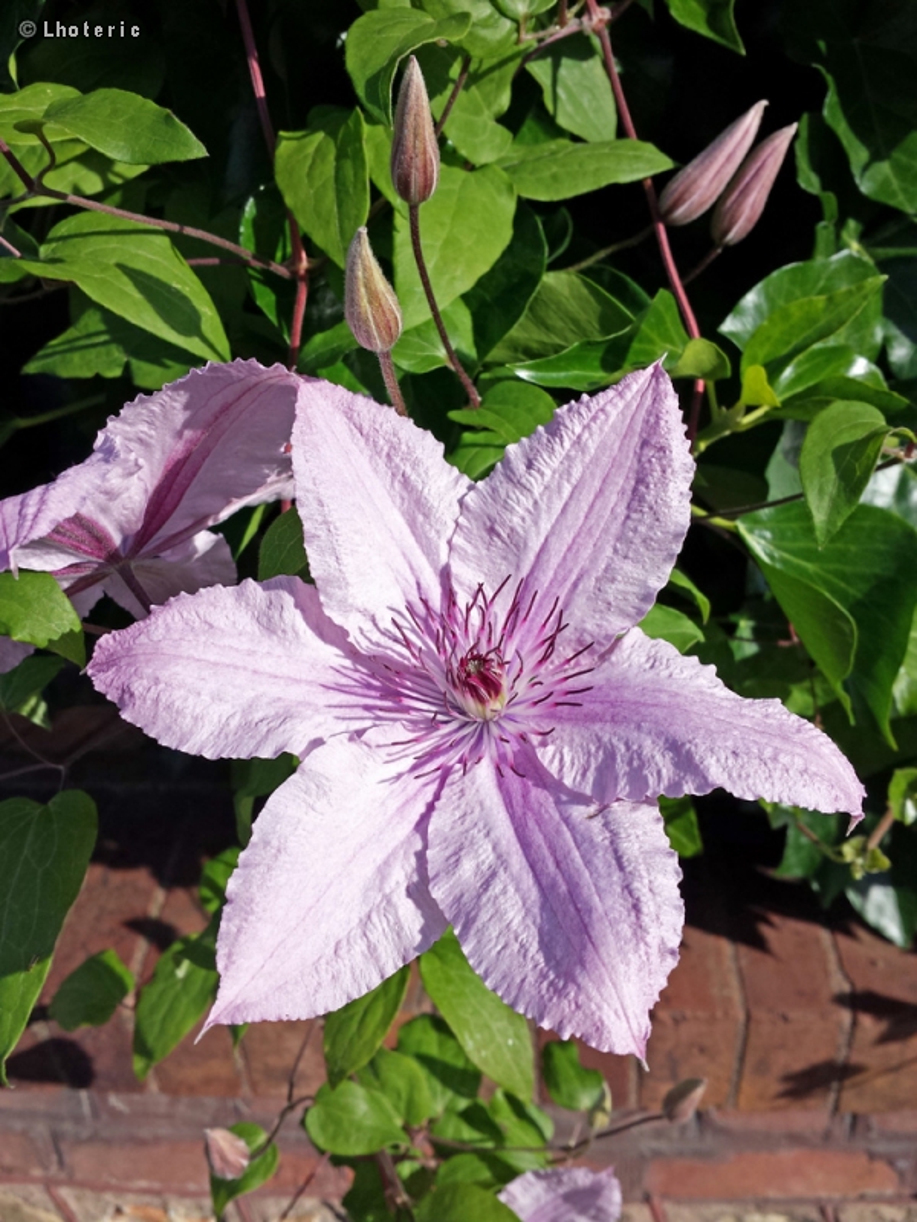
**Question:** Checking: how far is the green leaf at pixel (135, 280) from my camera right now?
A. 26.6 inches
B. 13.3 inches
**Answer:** B.

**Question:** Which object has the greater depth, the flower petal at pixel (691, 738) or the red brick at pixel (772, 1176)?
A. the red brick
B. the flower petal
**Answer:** A.

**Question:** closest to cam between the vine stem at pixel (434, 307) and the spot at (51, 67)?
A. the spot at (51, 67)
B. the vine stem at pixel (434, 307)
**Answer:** B.

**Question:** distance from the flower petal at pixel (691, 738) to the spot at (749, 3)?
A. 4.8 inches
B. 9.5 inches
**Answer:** B.

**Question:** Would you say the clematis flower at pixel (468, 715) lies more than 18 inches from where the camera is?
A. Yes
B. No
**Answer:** B.

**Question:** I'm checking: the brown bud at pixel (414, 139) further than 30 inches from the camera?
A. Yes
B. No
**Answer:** B.

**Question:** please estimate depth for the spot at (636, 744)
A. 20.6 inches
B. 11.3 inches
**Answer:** B.

